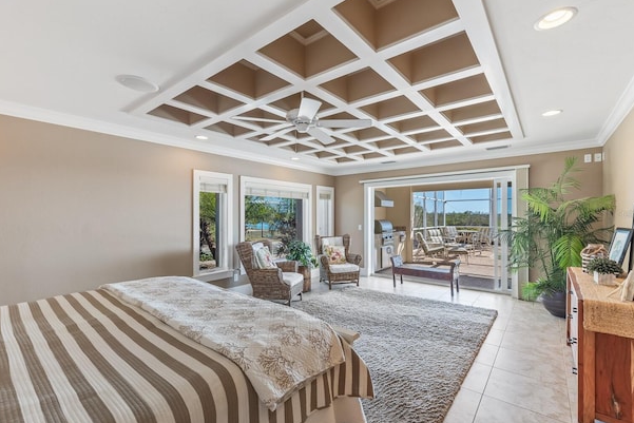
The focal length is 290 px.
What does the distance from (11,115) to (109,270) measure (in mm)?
1810

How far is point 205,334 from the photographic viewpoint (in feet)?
4.57

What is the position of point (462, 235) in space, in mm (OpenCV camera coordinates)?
(4330, 721, 8674)

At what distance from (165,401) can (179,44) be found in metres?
2.02

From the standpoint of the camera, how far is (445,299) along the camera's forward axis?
15.3ft

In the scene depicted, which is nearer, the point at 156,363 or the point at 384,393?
the point at 156,363

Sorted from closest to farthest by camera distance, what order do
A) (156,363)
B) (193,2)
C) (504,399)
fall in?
1. (156,363)
2. (193,2)
3. (504,399)

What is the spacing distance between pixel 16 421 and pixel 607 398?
296 cm

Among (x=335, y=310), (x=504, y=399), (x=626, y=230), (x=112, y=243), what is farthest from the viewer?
(x=335, y=310)

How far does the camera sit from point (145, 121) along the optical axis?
3407 mm

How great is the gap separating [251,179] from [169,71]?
2838 millimetres

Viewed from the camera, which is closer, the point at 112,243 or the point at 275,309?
the point at 275,309

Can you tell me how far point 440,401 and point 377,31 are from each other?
263 centimetres

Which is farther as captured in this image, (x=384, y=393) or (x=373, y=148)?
(x=373, y=148)

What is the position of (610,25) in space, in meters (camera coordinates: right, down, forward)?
(1.71, -1.08, 1.70)

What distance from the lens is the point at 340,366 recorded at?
1503 mm

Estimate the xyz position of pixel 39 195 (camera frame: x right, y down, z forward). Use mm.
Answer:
(-2845, -162, 3035)

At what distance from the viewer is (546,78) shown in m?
2.33

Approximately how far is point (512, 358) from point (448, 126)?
2.56 meters

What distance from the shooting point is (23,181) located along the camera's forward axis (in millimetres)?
2945

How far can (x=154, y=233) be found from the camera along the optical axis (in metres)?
3.86

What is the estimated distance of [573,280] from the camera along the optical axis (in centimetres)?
252

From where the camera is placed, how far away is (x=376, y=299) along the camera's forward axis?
4646mm
